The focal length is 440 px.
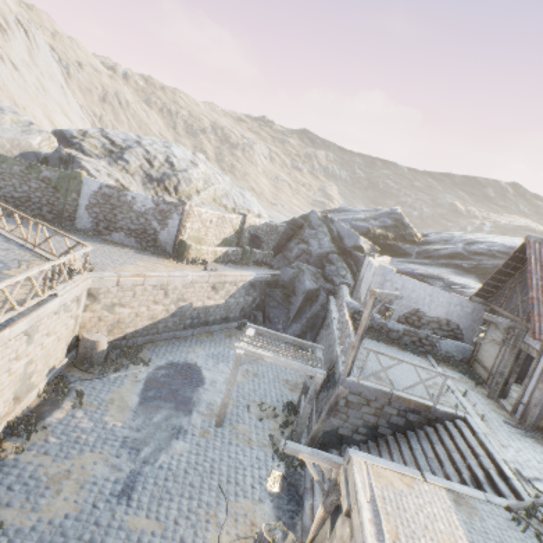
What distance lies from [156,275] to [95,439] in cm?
859

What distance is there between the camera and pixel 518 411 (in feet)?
48.9

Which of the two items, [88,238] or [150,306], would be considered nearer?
[150,306]

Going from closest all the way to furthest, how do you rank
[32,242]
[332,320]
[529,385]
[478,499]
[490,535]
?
[490,535] → [478,499] → [529,385] → [32,242] → [332,320]

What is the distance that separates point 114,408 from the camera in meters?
14.5

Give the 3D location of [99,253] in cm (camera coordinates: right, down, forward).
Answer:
(-825, -81, 2105)

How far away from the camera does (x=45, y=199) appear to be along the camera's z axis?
24.3 meters

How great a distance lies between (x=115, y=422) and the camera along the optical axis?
45.1 ft

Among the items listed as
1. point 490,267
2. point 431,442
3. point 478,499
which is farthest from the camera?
point 490,267

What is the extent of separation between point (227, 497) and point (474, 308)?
13.9 metres

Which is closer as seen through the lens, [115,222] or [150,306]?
[150,306]

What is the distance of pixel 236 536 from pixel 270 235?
82.0ft

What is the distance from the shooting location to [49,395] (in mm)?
14172

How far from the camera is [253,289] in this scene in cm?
2757

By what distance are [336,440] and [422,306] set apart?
8739 mm

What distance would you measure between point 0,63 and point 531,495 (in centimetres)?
6670

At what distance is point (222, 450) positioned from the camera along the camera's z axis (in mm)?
13987

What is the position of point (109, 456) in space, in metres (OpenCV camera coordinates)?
(-4.60, 5.23, 12.11)

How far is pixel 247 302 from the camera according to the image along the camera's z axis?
27.5 m

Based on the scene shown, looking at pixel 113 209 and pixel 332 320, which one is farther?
pixel 113 209

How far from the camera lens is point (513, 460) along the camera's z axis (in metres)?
11.8

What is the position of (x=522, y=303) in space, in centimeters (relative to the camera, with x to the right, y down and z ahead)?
(916, 122, 1647)

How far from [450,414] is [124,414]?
1055 centimetres
